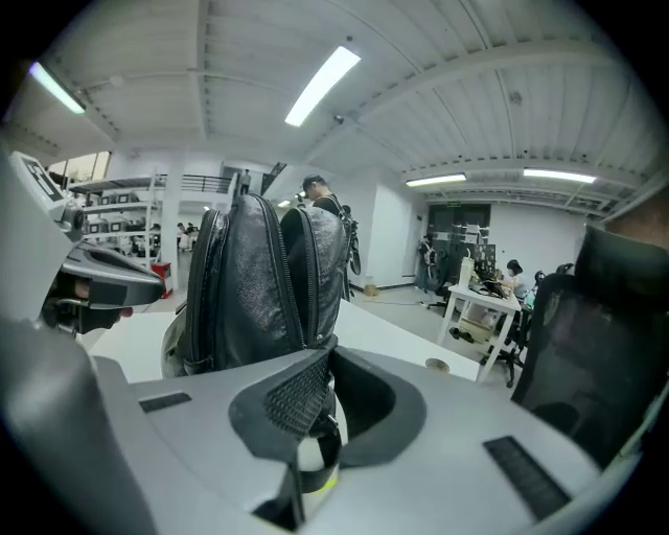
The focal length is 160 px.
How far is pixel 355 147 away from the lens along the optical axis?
2469 millimetres

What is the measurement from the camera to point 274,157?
261.2 centimetres

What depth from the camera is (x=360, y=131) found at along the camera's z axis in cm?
197.6

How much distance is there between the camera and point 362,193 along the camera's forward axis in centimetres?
327.1

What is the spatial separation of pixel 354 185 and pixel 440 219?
108.65 inches

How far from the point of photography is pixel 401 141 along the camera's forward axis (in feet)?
6.78

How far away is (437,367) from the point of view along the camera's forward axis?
28.6 cm

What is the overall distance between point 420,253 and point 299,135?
13.747 ft

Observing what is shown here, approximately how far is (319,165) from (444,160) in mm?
2585

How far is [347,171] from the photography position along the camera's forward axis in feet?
11.51

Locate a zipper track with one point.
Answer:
(313,304)

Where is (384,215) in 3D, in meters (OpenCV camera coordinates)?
(1.109, -1.225, 3.229)

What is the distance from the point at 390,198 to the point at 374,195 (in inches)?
19.56

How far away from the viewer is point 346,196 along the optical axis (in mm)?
3671

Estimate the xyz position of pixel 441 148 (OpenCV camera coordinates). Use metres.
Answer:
(1.844, -2.097, 1.955)

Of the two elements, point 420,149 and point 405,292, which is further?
point 405,292

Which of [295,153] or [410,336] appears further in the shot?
[295,153]

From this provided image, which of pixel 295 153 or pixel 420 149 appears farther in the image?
pixel 295 153
